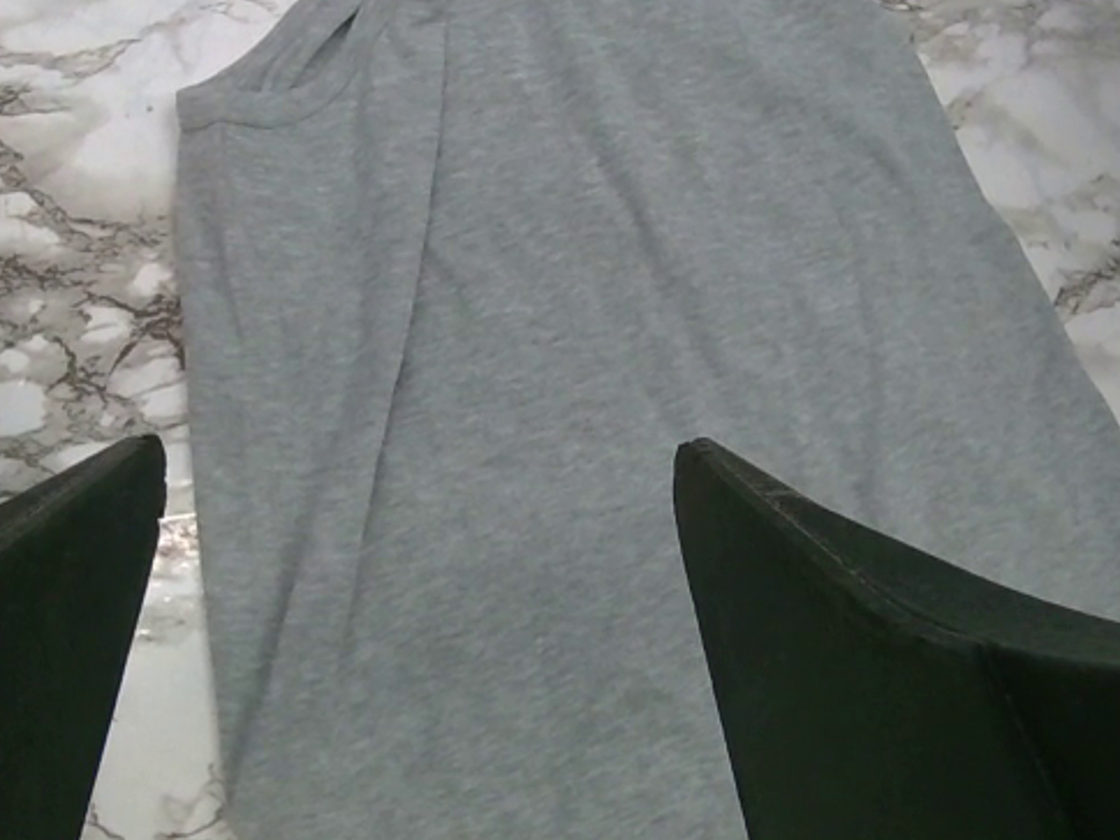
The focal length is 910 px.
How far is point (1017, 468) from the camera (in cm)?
39.3
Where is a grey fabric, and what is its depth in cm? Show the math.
Pixel: (579, 186)
Opposite edges: (189, 363), (1043, 298)
Apparent size = sqrt((1043 - 189)**2 + (363 - 298)**2) = 856 px
True size ~ 38.0 cm
Depth = focal length * true size / apparent size = 910 * 38.0 / 856 = 40.4 cm
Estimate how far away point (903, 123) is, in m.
0.426
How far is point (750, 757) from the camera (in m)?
0.114
